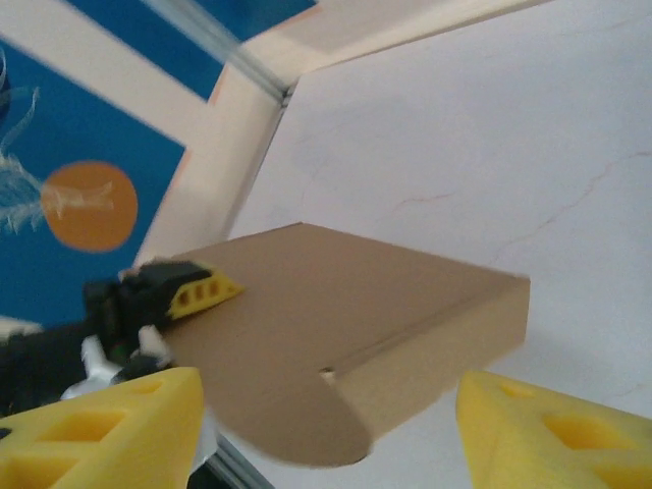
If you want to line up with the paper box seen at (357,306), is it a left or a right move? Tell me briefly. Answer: Easy: right.
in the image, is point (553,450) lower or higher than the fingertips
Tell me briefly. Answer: In the image, point (553,450) appears lower than the fingertips.
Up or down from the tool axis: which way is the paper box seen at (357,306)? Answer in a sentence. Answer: Shift down.
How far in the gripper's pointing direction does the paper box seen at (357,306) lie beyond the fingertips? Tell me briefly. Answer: 135 mm along the approach axis.
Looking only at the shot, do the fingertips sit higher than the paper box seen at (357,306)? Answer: No.
